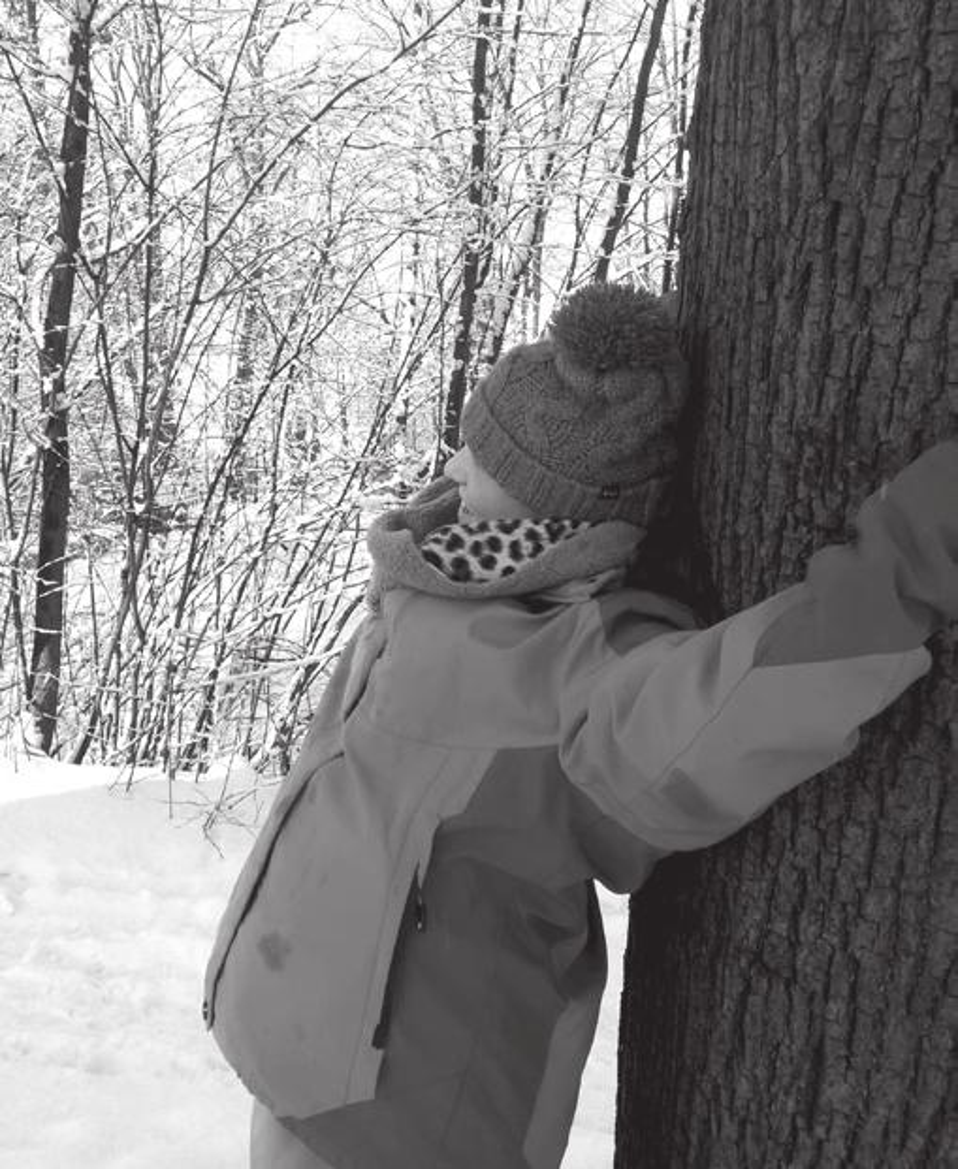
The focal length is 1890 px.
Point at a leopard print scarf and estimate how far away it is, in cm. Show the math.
Pixel: (507, 567)
Endpoints: (367, 546), (631, 558)
Span in the image = √((631 − 367)² + (558 − 546)²) = 264 px
Actual span ≈ 24.8 cm
Depth = focal length × actual span / span in the image = 1890 × 24.8 / 264 = 177.5 cm
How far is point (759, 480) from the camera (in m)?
1.730
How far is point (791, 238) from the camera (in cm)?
168.6
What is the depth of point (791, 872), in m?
1.697
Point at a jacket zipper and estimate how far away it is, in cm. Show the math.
Pixel: (390, 979)
Endpoints: (375, 1047), (418, 870)
Span in the image = √((418 − 375)² + (1047 − 870)²) = 182 px
Actual span ≈ 16.9 cm
Depth = focal length × actual span / span in the image = 1890 × 16.9 / 182 = 175.5 cm
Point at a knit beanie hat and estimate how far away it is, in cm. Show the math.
Pixel: (586, 409)
Endpoints: (529, 507), (650, 294)
Span in the image = √((650 − 529)² + (507 − 294)²) = 245 px
Actual span ≈ 23.1 cm
Depth = focal length × actual span / span in the image = 1890 × 23.1 / 245 = 178.2 cm
